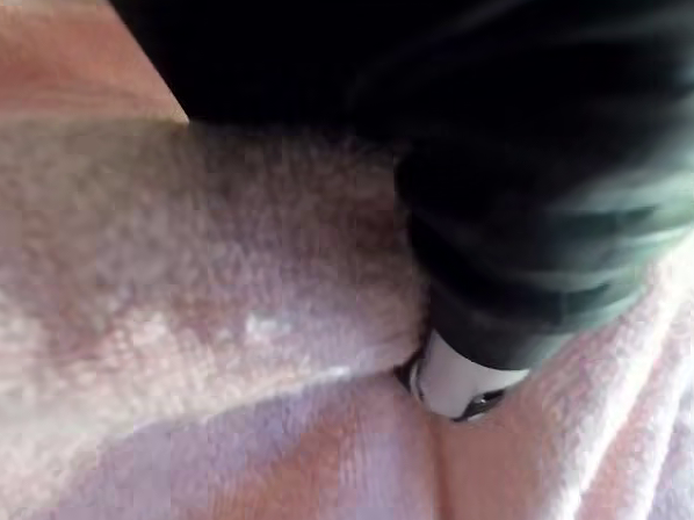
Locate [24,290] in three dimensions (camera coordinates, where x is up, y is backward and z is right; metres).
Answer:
(-0.007, -0.086, -0.074)

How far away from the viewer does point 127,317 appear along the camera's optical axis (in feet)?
0.29

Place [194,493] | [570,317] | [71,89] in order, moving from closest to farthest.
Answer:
[570,317], [194,493], [71,89]

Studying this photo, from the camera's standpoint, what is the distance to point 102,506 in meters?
0.10

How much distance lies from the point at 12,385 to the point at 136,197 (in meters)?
0.05

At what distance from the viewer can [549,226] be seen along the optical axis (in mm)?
60

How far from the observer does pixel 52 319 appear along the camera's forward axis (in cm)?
8.7

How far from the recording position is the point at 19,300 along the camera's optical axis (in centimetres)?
8.5

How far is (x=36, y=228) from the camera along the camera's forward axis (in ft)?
0.28

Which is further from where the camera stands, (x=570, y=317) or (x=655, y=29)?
(x=570, y=317)

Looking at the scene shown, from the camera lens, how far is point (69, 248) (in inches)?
3.39

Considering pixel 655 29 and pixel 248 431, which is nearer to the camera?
pixel 655 29

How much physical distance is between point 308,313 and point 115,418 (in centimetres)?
5.8

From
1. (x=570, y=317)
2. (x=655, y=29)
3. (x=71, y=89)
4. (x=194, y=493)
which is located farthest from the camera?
(x=71, y=89)

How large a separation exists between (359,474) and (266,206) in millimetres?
76

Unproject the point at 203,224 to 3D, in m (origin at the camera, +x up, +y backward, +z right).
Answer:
(0.009, -0.090, -0.035)

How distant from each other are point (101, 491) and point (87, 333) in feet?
0.17

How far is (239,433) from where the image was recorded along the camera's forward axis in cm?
9.8

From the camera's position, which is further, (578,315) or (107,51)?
(107,51)

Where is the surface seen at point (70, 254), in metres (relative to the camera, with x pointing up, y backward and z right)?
(0.001, -0.086, -0.064)

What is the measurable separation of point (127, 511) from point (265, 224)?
9.0 centimetres

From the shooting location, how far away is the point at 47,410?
90 mm

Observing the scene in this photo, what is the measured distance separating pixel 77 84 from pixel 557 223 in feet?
0.48
